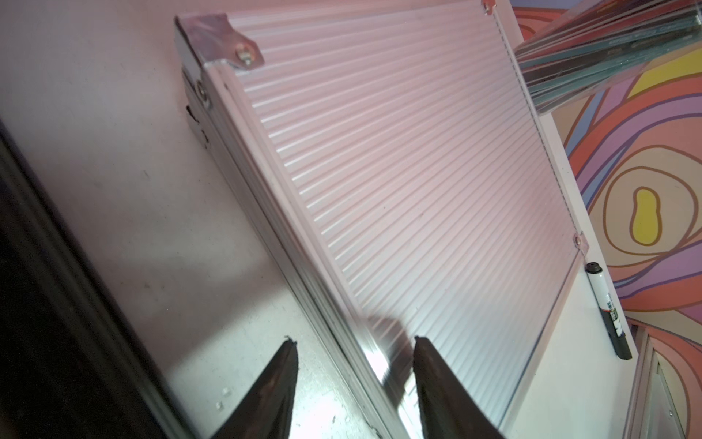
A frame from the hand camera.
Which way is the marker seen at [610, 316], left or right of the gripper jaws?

right

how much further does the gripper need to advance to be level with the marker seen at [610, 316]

18.2 cm

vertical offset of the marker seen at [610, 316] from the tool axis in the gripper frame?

18.2 cm down

